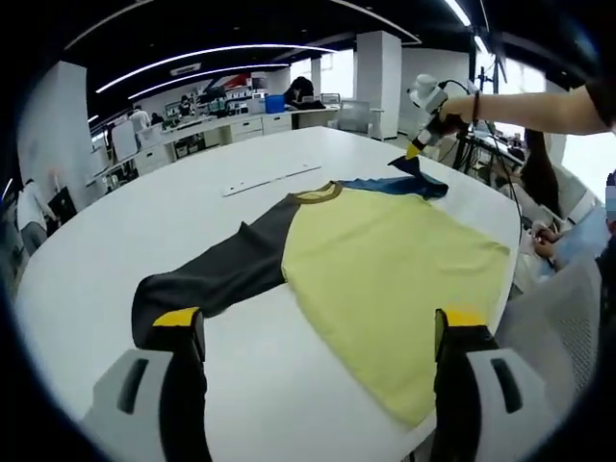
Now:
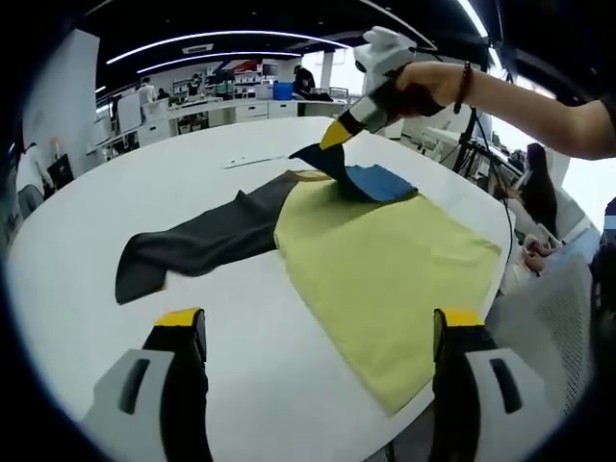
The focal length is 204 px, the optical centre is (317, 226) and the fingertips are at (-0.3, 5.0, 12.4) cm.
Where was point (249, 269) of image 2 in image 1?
[260, 305]
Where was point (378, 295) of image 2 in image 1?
[389, 318]
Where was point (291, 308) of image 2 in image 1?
[305, 341]
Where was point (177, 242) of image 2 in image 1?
[186, 283]
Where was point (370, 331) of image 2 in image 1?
[383, 355]
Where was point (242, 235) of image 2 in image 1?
[250, 271]
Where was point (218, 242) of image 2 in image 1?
[227, 280]
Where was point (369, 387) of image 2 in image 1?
[385, 407]
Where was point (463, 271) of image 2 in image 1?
[471, 279]
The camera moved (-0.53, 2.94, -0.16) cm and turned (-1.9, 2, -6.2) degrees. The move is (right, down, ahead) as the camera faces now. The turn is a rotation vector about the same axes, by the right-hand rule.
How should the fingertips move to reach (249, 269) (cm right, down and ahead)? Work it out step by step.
Match in image 1: (260, 305)
Lens distortion: too large to triangulate
Estimated depth: about 23.4 cm
Right of the camera: about -8.2 cm
Down from the camera: about 5.2 cm
Offset = (right, down, depth) - fingertips = (-8.2, 5.2, 23.4) - (-0.3, 5.0, 12.4) = (-7.9, 0.2, 11.0) cm
Would closing now pinch that exact spot? no
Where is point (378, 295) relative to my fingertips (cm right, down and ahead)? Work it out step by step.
Match in image 1: (389, 318)
Lens distortion: too large to triangulate
Estimated depth: about 21.9 cm
Right of the camera: about 7.1 cm
Down from the camera: about 8.0 cm
Offset = (right, down, depth) - fingertips = (7.1, 8.0, 21.9) - (-0.3, 5.0, 12.4) = (7.4, 3.0, 9.5) cm
Would closing now pinch that exact spot? no
